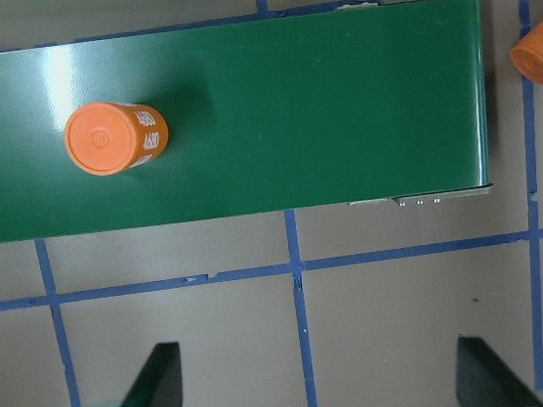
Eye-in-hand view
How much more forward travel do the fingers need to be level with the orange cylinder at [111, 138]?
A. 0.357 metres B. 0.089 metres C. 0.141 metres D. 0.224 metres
C
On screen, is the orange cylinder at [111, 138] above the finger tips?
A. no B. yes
B
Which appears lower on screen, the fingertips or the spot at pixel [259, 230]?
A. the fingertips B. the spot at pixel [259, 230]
A
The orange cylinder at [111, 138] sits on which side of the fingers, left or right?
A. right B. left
B
